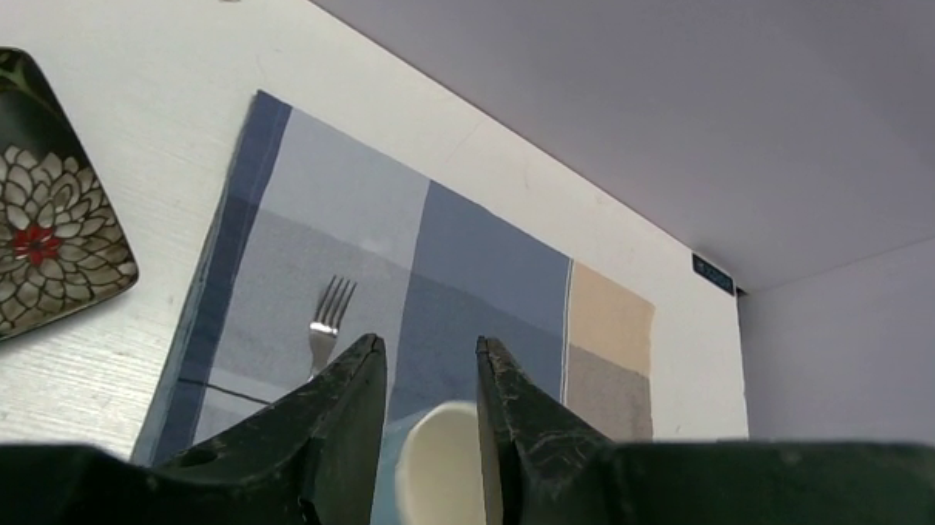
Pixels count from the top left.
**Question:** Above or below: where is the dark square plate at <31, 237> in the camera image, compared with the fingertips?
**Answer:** above

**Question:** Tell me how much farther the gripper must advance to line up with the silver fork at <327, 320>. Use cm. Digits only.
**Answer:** 21.9

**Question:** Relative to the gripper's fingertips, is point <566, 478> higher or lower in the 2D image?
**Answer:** lower

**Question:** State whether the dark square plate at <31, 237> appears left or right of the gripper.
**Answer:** left

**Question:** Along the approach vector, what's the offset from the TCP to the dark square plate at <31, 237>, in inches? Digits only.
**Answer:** 7.6

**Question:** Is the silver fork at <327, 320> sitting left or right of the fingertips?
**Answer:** left

